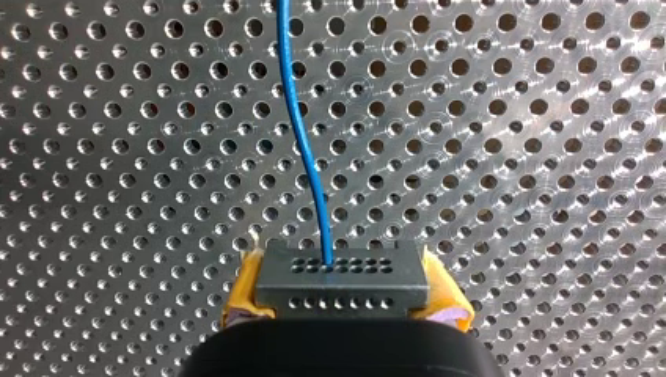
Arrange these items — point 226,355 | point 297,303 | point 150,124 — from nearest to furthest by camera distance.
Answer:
1. point 226,355
2. point 297,303
3. point 150,124

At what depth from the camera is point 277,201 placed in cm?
26.9

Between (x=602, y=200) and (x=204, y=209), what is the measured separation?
22.1 cm

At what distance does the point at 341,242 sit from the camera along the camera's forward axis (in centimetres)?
28.1

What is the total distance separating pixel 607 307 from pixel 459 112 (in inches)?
6.06

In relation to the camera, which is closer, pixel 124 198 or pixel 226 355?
pixel 226 355

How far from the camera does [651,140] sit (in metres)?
0.245

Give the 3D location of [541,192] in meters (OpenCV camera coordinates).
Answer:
(0.111, -0.005, 0.256)

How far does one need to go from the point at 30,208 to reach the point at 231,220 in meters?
0.121

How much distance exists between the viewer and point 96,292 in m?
0.303

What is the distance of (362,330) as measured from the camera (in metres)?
0.083

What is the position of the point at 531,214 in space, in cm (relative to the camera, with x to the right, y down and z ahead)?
(10.8, 0.7, 26.1)

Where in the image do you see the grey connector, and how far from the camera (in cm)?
(341, 277), 11.2 cm

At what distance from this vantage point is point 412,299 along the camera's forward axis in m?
0.111

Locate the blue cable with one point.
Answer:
[303,134]

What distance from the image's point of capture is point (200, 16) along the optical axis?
0.232 m

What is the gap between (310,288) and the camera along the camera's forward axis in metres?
0.109

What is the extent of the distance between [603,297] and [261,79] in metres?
0.232

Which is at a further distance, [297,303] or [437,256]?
[437,256]
